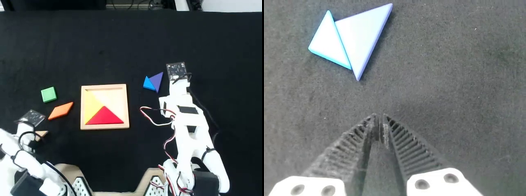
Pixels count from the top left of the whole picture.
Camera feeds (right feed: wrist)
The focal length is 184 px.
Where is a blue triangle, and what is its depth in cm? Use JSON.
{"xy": [327, 41], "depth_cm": 14.2}
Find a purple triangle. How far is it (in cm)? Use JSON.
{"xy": [364, 34], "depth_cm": 14.5}
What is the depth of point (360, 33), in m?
0.145
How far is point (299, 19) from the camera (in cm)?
15.1
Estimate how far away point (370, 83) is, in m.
0.151
